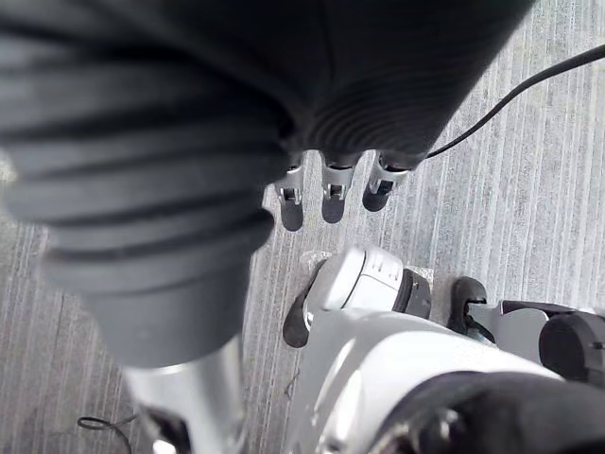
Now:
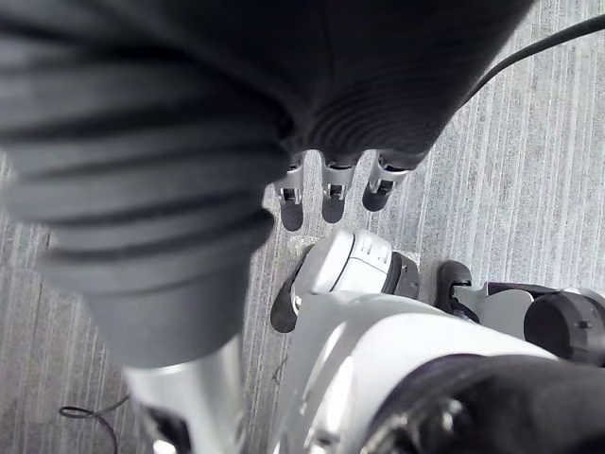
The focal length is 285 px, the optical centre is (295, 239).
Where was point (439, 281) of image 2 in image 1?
[453, 298]
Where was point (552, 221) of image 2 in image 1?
[570, 238]
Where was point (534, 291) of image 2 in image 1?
[549, 310]
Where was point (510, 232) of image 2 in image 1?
[527, 248]
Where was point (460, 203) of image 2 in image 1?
[475, 219]
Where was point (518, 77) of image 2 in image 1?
[533, 92]
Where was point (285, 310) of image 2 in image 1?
[297, 325]
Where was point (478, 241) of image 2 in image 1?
[494, 257]
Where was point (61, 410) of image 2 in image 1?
[79, 421]
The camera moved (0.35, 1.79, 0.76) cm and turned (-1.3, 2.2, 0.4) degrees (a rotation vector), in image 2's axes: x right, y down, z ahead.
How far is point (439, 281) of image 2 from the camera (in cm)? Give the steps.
In image 1: (453, 298)
Lens distortion: small
Without the rotation = (453, 298) rotated by (1.3, -2.2, -0.4) degrees = (439, 289)
Parallax in y = 289 - 281 = 8 px, too small to triangulate
Estimated depth ≈ 59.8 cm
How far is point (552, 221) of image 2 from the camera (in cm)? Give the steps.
In image 1: (570, 238)
Lens distortion: small
Without the rotation = (570, 238) rotated by (1.3, -2.2, -0.4) degrees = (550, 230)
Parallax in y = 230 - 221 = 9 px, too small to triangulate
Estimated depth ≈ 62.7 cm
